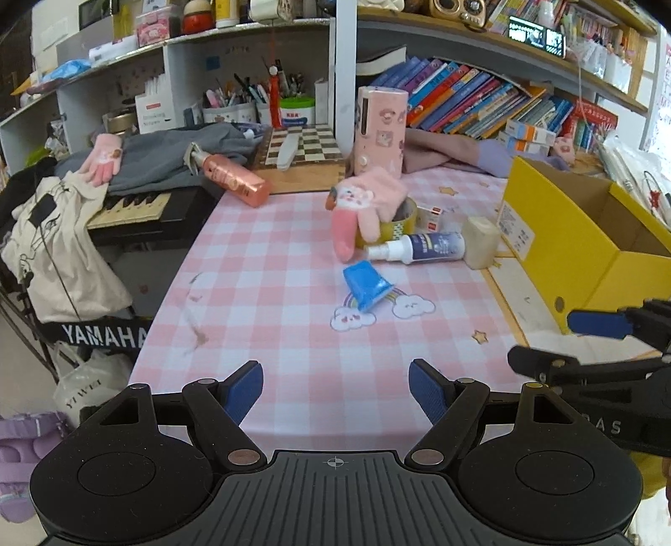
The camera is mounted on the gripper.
Prompt: Is it the case that the beige block at (481, 242) lies farther from the camera than the rose-gold bottle at (233, 181)?
Response: no

Prompt: Is it the case that pixel (320, 353) lies farther from the camera than the pink checked cloth at (269, 294)?
Response: no

Prompt: Is it the case that the pink glove at (369, 202) lies farther from the camera than the open yellow box at (587, 235)?
Response: yes

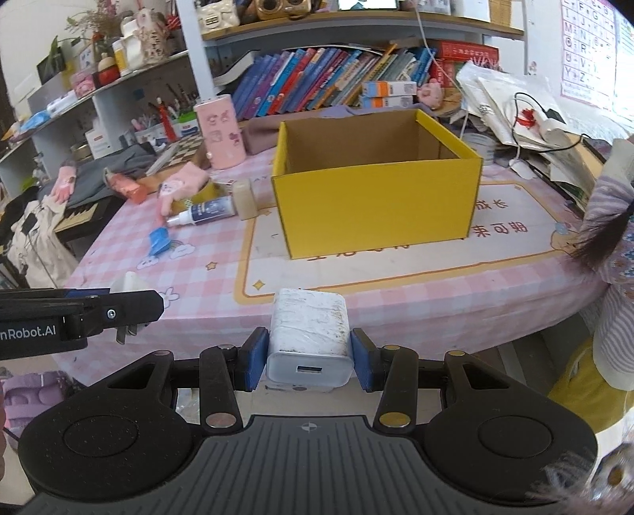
Prompt: Is it the case that the pink checked table at (198, 285) lies farther from the camera than the cream block at (246, 198)?
Response: no

Prompt: Is it the case that the pink cylinder at (220, 131) lies farther from the camera than the white USB charger at (308, 337)?
Response: yes

Prompt: Is it the case that pixel (197, 342) lies farther from the camera than the pink glove at (178, 186)?
Response: no

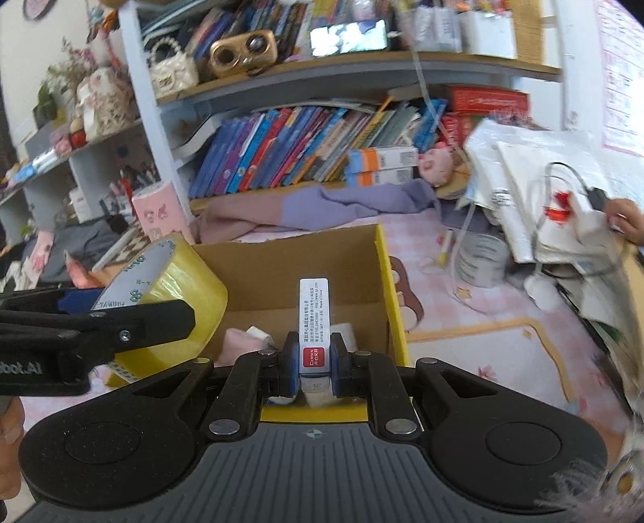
Prompt: Is it the case that the red label at (313, 357) lies farther from the camera than pixel (251, 136)?
Response: no

Prompt: Is it the case that the bookshelf at (306, 149) lies farther from the camera than the tape roll at (160, 297)?
Response: yes

Prompt: Is it the case that pixel (557, 344) lies farther from the camera than pixel (172, 227)?
Response: no

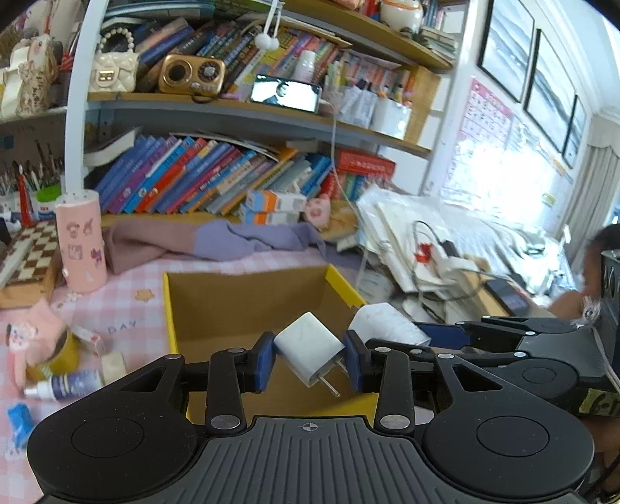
Prompt: Is it the case that pixel (434, 294) lies farther from the camera than the worktop at (128, 287)?
Response: yes

Prompt: Is it the case that pixel (451, 136) lies farther from the camera than pixel (152, 233)?
Response: yes

Prompt: Is it the case that pixel (481, 197) lies farther from the camera than pixel (83, 323)?
Response: yes

